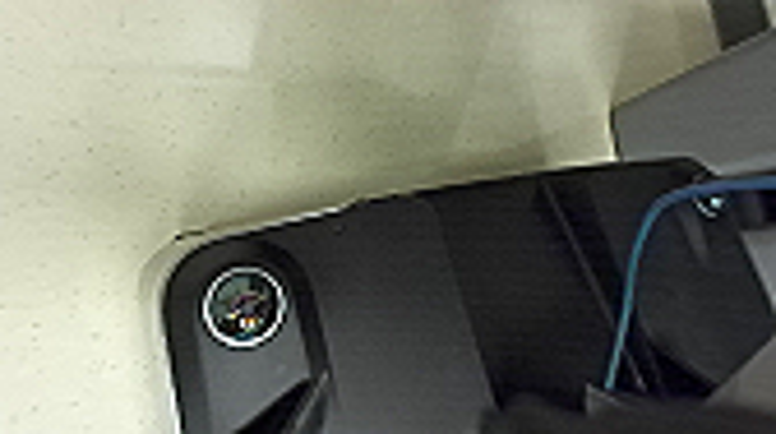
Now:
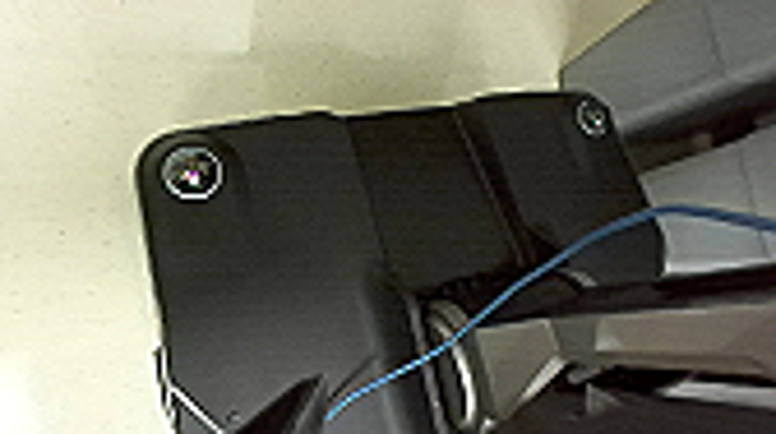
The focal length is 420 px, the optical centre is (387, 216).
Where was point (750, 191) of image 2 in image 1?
out of view
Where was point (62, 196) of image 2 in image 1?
[39, 274]
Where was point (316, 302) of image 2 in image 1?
out of view
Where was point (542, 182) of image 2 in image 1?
[661, 279]
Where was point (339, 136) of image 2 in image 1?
[431, 233]
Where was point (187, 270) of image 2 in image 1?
out of view
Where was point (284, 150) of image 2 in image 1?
[362, 256]
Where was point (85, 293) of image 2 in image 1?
[67, 403]
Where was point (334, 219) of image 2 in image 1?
[432, 355]
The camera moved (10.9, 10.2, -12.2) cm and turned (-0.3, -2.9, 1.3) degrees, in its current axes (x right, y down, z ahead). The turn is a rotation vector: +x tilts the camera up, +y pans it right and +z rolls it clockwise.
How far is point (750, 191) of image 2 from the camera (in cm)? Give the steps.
Match in image 1: out of view, so can't triangulate
Depth ~ 66.3 cm
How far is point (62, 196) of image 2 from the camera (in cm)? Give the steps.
Match in image 1: (39, 274)
Lens distortion: small
With the camera's turn undone = (39, 274) rotated by (0.3, 2.9, -1.3) degrees = (75, 277)
Parallax in y = 277 - 196 = 81 px
Pixels from centre = 277 - 216 = 61 px
Depth = (focal length * move down - pixels from centre * move ahead) / parallax = (420 * 10.2 - 61 * (-12.2)) / 81 = (4284 - (-744.2)) / 81 = 5028.2 / 81 = 62.1 cm
